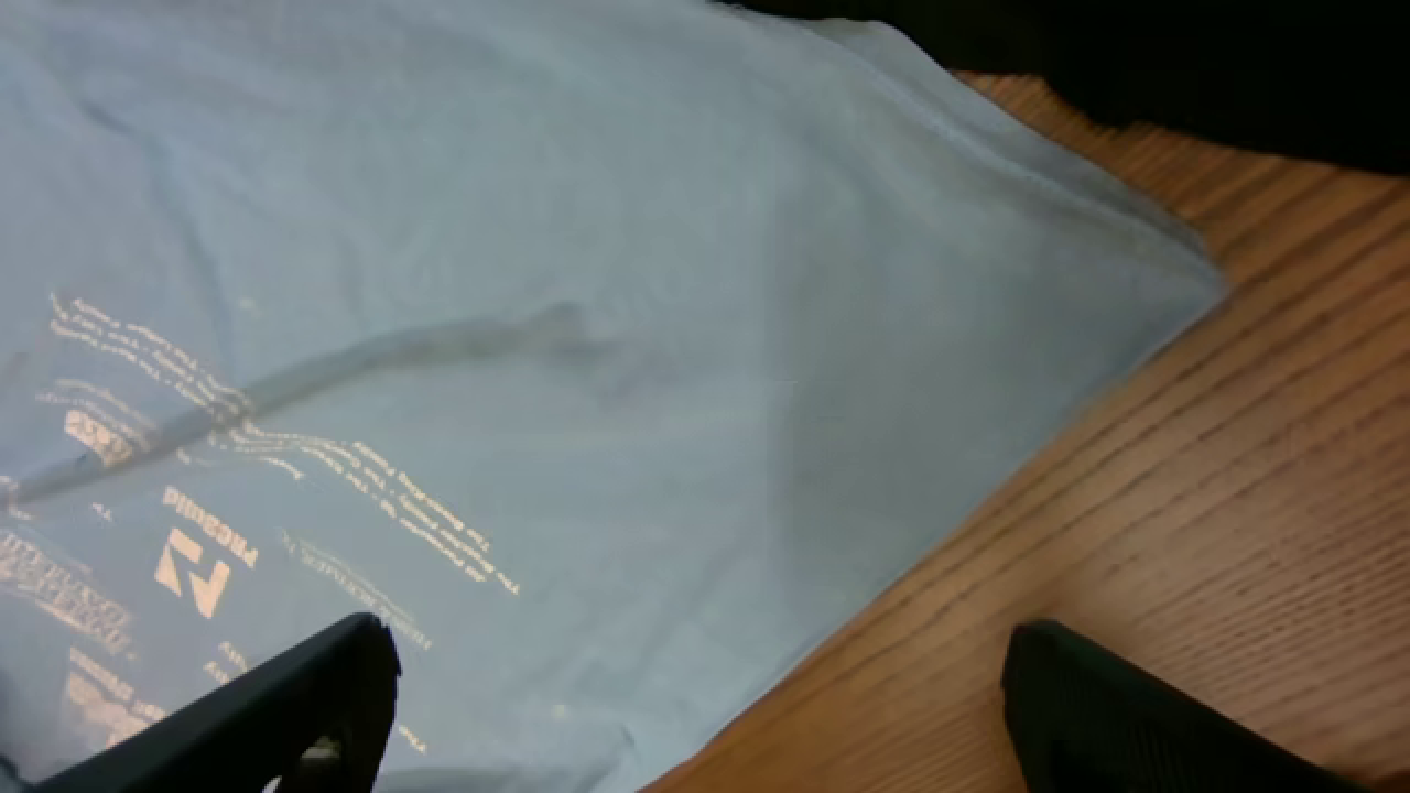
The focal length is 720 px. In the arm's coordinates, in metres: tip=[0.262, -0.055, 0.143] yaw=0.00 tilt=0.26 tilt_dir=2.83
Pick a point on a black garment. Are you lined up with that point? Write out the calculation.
Black garment: at (1261, 75)
Spot straight below the gripper: (814, 345)
Gap right in the image: about 0.104 m
Gap up in the image: about 0.079 m
Image right, in the arm's axes = (cos(yaw), sin(yaw)) = (cos(0.00), sin(0.00)) = (1.000, 0.000)
Image up, in the arm's axes = (-sin(yaw), cos(yaw)) = (0.000, 1.000)
Move = gap right * image right + gap up * image up = 0.104 * (1.000, 0.000) + 0.079 * (0.000, 1.000) = (0.104, 0.079) m
New position = tip + move = (0.262, -0.055) + (0.104, 0.079) = (0.366, 0.024) m
Distance to move = sqrt(0.104^2 + 0.079^2) = 0.131 m
Lined up (within 0.02 m)? 0.131 >= 0.02, so no
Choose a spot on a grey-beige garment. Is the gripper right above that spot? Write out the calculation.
Grey-beige garment: at (560, 316)
Spot straight below the gripper: (814, 345)
Gap right in the image: about -0.090 m
Gap up in the image: about 0.003 m
Image right, in the arm's axes = (cos(yaw), sin(yaw)) = (cos(0.00), sin(0.00)) = (1.000, 0.000)
Image up, in the arm's axes = (-sin(yaw), cos(yaw)) = (0.000, 1.000)
Move = gap right * image right + gap up * image up = -0.090 * (1.000, 0.000) + 0.003 * (0.000, 1.000) = (-0.090, 0.003) m
New position = tip + move = (0.262, -0.055) + (-0.090, 0.003) = (0.172, -0.052) m
Distance to move = sqrt((-0.090)^2 + 0.003^2) = 0.090 m
Lined up (within 0.02 m)? 0.090 >= 0.02, so no
